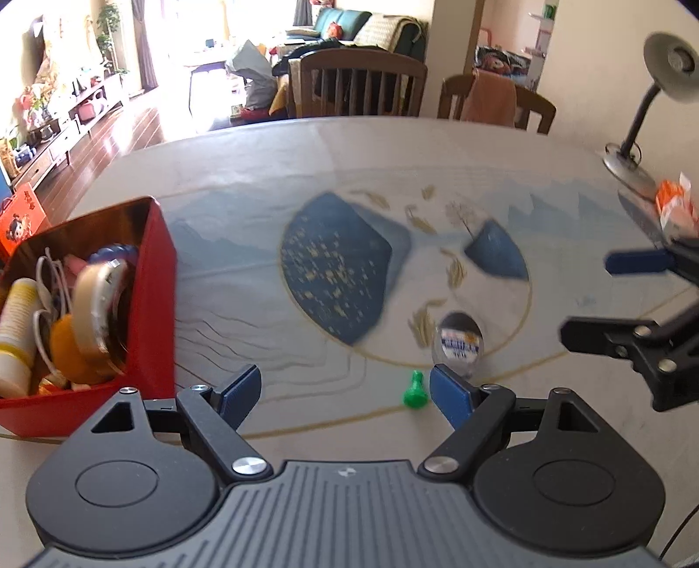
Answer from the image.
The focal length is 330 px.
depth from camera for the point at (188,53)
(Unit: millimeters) Roughly 2979 mm from the viewpoint.
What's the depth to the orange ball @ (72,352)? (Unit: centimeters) It's roughly 15.5 cm from the lens.
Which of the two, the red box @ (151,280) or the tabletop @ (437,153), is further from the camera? The tabletop sits farther back.
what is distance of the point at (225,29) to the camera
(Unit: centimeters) It's roughly 298.4 cm from the lens.
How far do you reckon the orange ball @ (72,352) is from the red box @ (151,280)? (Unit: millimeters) 78 mm
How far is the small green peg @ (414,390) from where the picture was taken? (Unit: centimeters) It's roughly 20.5 cm from the lens.
